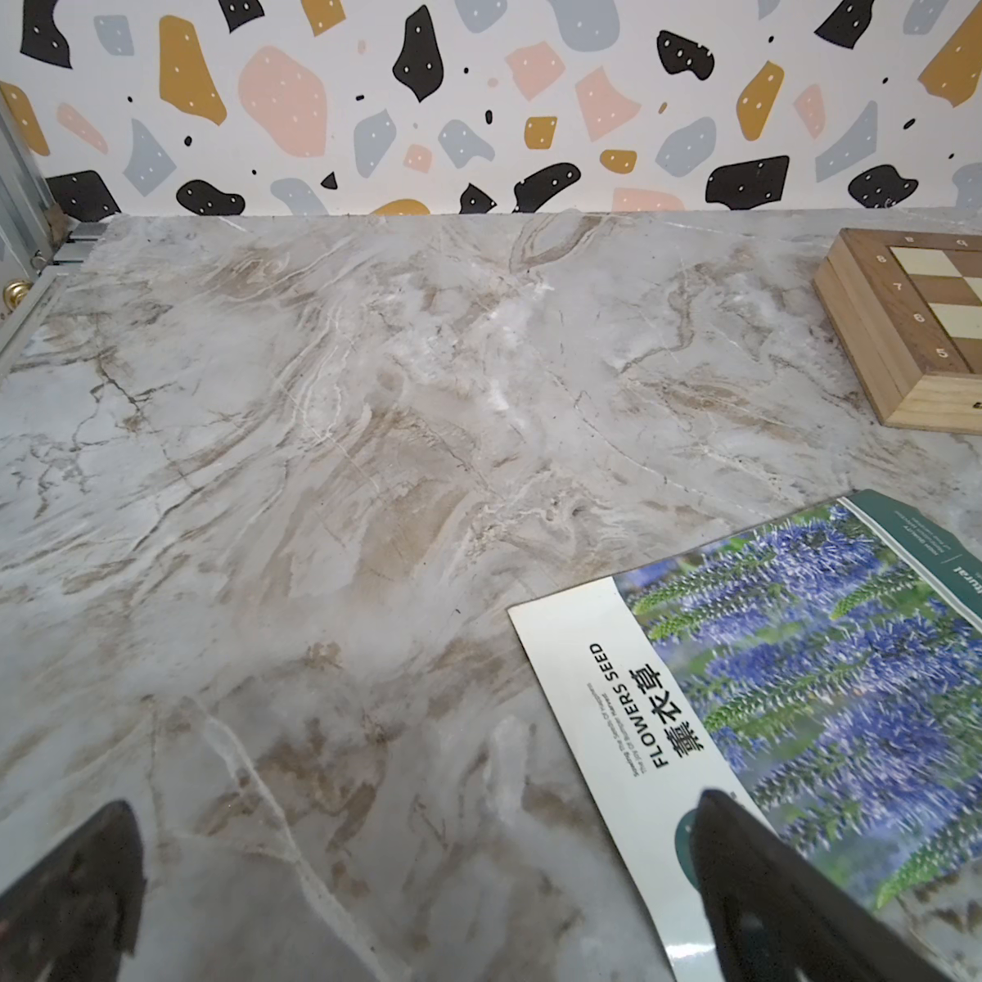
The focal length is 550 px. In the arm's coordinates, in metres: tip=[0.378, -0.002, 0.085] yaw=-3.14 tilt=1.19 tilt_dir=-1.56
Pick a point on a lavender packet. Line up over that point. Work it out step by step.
Lavender packet: pixel (833, 680)
Where the gripper would land: (424, 898)
Error right in the picture ~ 0.137 m
Error up in the picture ~ 0.057 m
Picture right, in the arm's axes = (cos(yaw), sin(yaw)) = (cos(-3.14), sin(-3.14)) = (-1.000, -0.002)
Picture up, in the arm's axes = (-sin(yaw), cos(yaw)) = (0.002, -1.000)
Move = error right * picture right + error up * picture up = 0.137 * (-1.000, -0.002) + 0.057 * (0.002, -1.000) = (-0.137, -0.057) m
Target = tip + move = (0.378, -0.002) + (-0.137, -0.057) = (0.241, -0.059) m
Length of the move = sqrt((-0.137)**2 + (-0.057)**2) = 0.148 m
Lined up before the move (within 0.02 m)? 0.148 >= 0.02, so no
